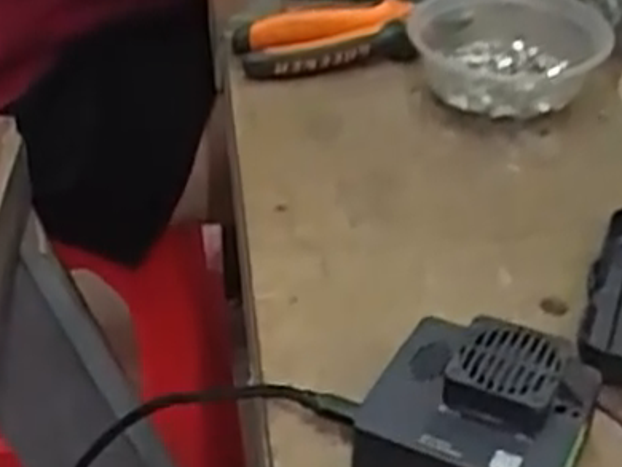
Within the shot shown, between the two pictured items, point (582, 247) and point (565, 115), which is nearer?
point (582, 247)

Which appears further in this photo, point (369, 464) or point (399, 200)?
point (399, 200)

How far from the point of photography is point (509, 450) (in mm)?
402

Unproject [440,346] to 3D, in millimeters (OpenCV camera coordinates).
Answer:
(51, 45, 436)

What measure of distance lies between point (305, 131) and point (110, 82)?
0.270m

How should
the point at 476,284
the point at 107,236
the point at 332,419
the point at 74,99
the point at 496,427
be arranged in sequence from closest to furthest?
the point at 496,427 → the point at 332,419 → the point at 476,284 → the point at 74,99 → the point at 107,236

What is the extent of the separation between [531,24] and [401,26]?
8.6 centimetres

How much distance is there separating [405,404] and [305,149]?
0.742 feet

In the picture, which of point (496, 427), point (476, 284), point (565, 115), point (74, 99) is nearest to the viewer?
point (496, 427)

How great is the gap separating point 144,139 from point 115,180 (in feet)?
0.161

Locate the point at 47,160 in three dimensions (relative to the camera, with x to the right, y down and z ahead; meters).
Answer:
(-0.218, -0.061, 0.913)

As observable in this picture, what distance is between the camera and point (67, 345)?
0.781 m

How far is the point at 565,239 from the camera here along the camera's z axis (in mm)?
547

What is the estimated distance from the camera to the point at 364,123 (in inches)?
24.62

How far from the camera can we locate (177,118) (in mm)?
891

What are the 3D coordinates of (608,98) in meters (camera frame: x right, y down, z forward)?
(0.178, -0.081, 0.665)

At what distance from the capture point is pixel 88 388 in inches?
32.10

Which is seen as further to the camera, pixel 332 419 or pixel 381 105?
pixel 381 105

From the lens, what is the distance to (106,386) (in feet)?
2.683

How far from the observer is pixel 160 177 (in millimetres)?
938

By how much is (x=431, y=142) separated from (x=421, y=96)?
39 millimetres

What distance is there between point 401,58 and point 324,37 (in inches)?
2.06

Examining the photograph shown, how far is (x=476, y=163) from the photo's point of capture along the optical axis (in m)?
0.595
